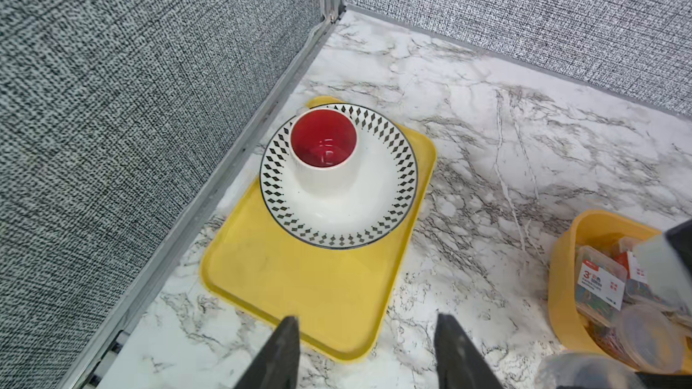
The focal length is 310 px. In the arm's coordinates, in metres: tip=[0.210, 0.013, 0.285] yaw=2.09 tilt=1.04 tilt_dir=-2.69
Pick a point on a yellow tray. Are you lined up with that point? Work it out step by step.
Yellow tray: at (278, 277)
Spot straight below the gripper: (337, 354)
Offset right in the image: about -0.070 m
Offset up in the image: about 0.072 m
Image right, in the arm's axes = (cos(yaw), sin(yaw)) = (cos(2.09), sin(2.09)) = (-0.496, 0.868)
Image up, in the arm's axes = (-sin(yaw), cos(yaw)) = (-0.868, -0.496)
Move = offset right * image right + offset up * image up = -0.070 * (-0.496, 0.868) + 0.072 * (-0.868, -0.496) = (-0.028, -0.096) m
New position = tip + move = (0.210, 0.013) + (-0.028, -0.096) = (0.182, -0.083) m
Distance to move = sqrt((-0.028)^2 + (-0.096)^2) = 0.100 m
Lined up (within 0.02 m)? 0.100 >= 0.02, so no
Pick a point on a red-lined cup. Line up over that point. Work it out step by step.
Red-lined cup: at (324, 137)
Spot straight below the gripper: (337, 354)
Offset right in the image: about -0.026 m
Offset up in the image: about 0.227 m
Image right, in the arm's axes = (cos(yaw), sin(yaw)) = (cos(2.09), sin(2.09)) = (-0.496, 0.868)
Image up, in the arm's axes = (-sin(yaw), cos(yaw)) = (-0.868, -0.496)
Move = offset right * image right + offset up * image up = -0.026 * (-0.496, 0.868) + 0.227 * (-0.868, -0.496) = (-0.184, -0.135) m
New position = tip + move = (0.210, 0.013) + (-0.184, -0.135) = (0.026, -0.122) m
Distance to move = sqrt((-0.184)^2 + (-0.135)^2) = 0.228 m
Lined up to begin with (within 0.02 m)? 0.228 >= 0.02, so no
